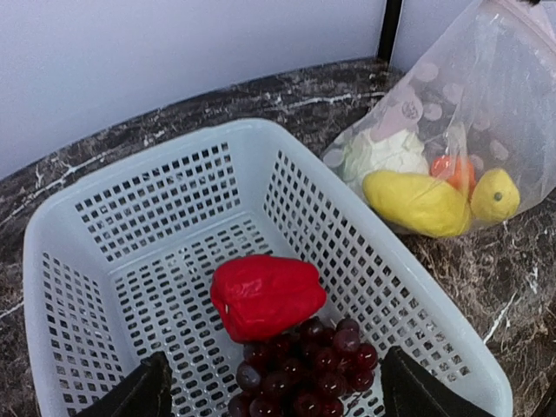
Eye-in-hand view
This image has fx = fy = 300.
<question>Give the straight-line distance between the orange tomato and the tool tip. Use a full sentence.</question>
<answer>The separation between the fingertips and the orange tomato measures 0.220 m.</answer>
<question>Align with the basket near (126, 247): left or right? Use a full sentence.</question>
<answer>With the gripper as reference, the basket sits to the left.</answer>
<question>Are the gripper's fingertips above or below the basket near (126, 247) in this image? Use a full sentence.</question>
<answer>In the image, the gripper's fingertips are below the basket near (126, 247).</answer>
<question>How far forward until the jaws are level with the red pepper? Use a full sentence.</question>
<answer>Along the gripper's pointing direction, the red pepper lies ahead of the fingertips by 0.108 m.</answer>
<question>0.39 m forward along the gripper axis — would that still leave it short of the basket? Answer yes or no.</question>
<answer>No.</answer>
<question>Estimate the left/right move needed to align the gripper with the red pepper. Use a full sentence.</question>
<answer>Laterally, the red pepper lies away from the gripper tips by 0.008 m to the left.</answer>
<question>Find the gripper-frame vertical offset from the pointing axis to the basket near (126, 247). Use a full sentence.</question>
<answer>For the arm to point straight at the basket near (126, 247), its up/down shift in the gripper's frame is 0.067 m down.</answer>
